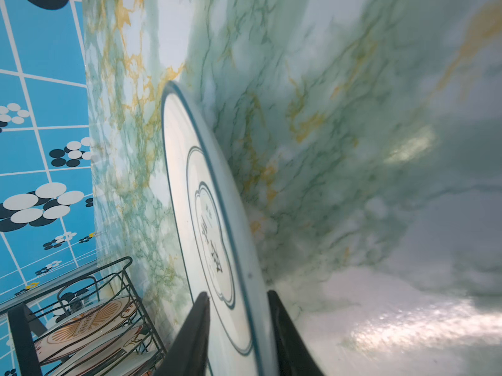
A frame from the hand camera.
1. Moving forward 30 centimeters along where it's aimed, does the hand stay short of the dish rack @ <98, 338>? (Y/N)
N.
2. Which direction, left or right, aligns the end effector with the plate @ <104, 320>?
Left.
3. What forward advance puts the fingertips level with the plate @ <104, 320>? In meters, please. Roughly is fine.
Around 0.17 meters.
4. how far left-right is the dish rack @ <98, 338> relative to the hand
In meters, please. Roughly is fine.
Left 0.22 meters.
